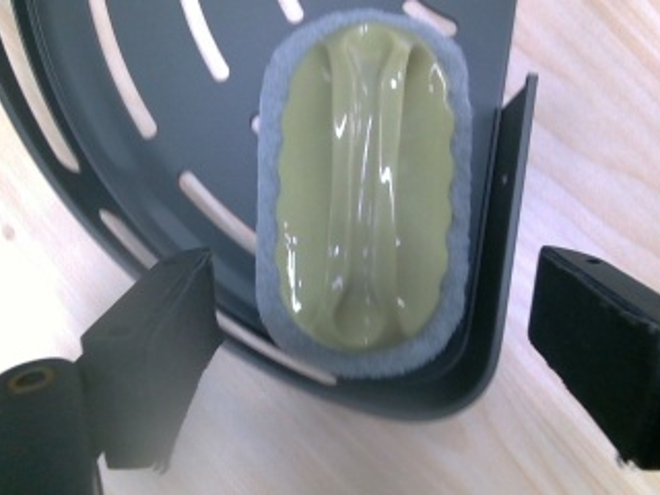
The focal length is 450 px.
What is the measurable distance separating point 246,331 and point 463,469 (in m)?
0.11

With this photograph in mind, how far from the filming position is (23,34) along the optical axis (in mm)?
190

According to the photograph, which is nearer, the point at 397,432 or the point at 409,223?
the point at 409,223

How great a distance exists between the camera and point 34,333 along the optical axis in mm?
203

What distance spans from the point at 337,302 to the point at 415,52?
0.09 meters

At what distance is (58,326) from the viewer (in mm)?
202

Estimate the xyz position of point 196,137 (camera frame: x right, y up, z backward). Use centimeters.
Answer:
(-5.8, 4.8, -19.5)

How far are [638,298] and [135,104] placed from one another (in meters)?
0.20

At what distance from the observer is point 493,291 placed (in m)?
0.15

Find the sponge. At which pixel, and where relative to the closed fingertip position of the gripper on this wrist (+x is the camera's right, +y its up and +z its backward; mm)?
[361, 186], offset (1, 27, -36)

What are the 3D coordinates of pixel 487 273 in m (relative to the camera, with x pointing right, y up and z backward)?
(0.060, -0.010, -0.169)

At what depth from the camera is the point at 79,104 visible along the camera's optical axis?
0.20 m

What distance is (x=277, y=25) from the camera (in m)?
0.19

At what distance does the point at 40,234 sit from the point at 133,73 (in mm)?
83

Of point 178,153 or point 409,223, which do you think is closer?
point 409,223

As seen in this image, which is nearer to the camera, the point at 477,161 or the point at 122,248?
the point at 122,248

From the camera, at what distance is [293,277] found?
0.505 feet

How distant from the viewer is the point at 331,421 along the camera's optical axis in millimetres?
193
